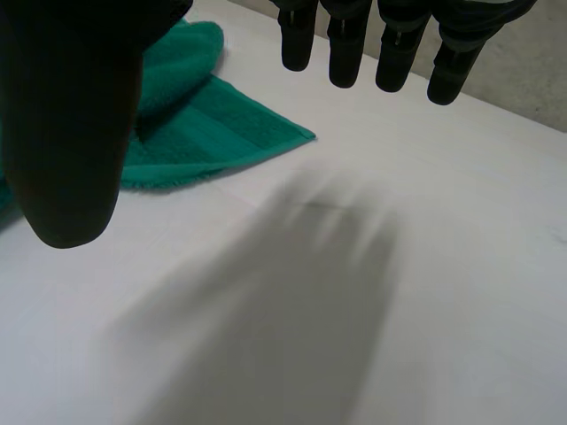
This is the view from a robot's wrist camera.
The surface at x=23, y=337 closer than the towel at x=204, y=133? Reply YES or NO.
YES
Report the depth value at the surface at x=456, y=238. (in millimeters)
258mm.
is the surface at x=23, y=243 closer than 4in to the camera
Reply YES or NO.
NO
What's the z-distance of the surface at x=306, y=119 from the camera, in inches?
Maybe 13.6in.
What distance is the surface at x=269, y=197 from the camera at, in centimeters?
Roughly 24.3cm from the viewpoint.
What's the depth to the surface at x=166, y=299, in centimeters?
Somewhere near 17.5cm.
